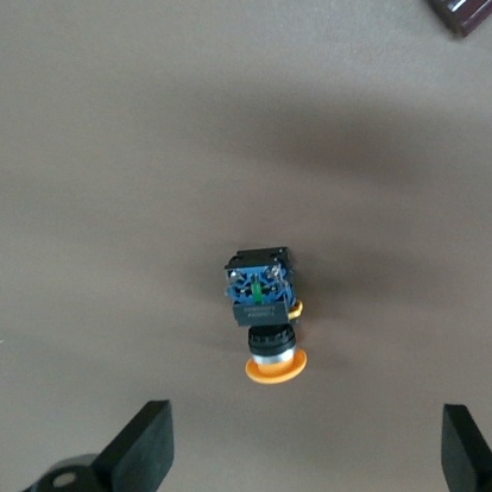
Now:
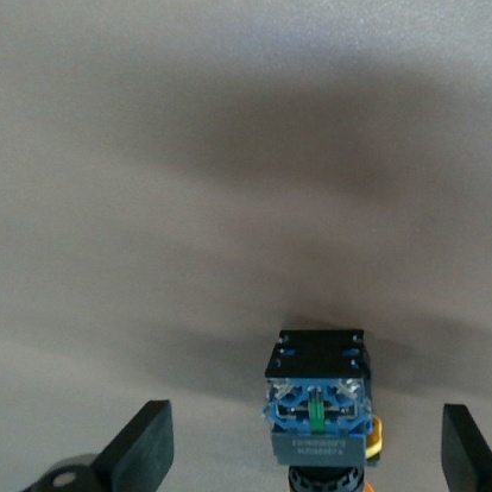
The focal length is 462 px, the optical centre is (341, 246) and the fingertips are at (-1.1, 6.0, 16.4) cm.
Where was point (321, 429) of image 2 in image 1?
[260, 300]
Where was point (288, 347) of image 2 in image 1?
[240, 256]
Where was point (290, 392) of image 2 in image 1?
[240, 278]
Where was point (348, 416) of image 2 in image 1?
[275, 291]
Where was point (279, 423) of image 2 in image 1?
[236, 298]
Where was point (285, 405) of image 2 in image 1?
[238, 287]
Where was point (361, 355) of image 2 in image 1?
[281, 256]
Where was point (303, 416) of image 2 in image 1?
[249, 293]
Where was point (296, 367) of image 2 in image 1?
[242, 263]
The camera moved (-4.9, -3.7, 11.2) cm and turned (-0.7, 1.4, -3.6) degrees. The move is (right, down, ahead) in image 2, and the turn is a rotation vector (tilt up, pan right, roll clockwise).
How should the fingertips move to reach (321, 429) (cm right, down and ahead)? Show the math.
In image 1: (260, 300)
Lens distortion: small
With the camera's turn undone = (260, 300) rotated by (0.7, -1.4, 3.6) degrees = (245, 289)
Parallax in y = 289 - 429 = -140 px
Pixels from centre = 289 - 246 = 43 px
Depth = (focal length * move down - pixels from centre * move ahead) / parallax = (462 * (-3.7) - 43 * 11.2) / (-140) = (-1709.4 - 481.6) / (-140) = -2191 / (-140) = 15.7 cm
Right of the camera = (x - centre x) * depth / focal length = (321 - 341) * 15.7 / 462 = -0.7 cm
Down from the camera = (y - centre y) * depth / focal length = (429 - 246) * 15.7 / 462 = 6.2 cm
From the fingertips = (right, down, depth) - fingertips = (-0.7, 6.2, 15.7) - (-1.1, 6.0, 16.4) = (0.4, 0.2, -0.7) cm
Would the fingertips close on that exact spot? yes
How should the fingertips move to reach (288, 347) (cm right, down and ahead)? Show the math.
In image 1: (240, 256)
Lens distortion: small
With the camera's turn undone = (240, 256) rotated by (0.7, -1.4, 3.6) degrees = (228, 244)
Parallax in y = 244 - 347 = -103 px
Pixels from centre = 244 - 246 = -2 px
Depth = (focal length * move down - pixels from centre * move ahead) / parallax = (462 * (-3.7) - (-2) * 11.2) / (-103) = (-1709.4 - (-22.4)) / (-103) = -1687 / (-103) = 16.4 cm
Right of the camera = (x - centre x) * depth / focal length = (288 - 341) * 16.4 / 462 = -1.9 cm
Down from the camera = (y - centre y) * depth / focal length = (347 - 246) * 16.4 / 462 = 3.6 cm
From the fingertips = (right, down, depth) - fingertips = (-1.9, 3.6, 16.4) - (-1.1, 6.0, 16.4) = (-0.8, -2.4, 0.0) cm
Would the fingertips close on that exact spot? no
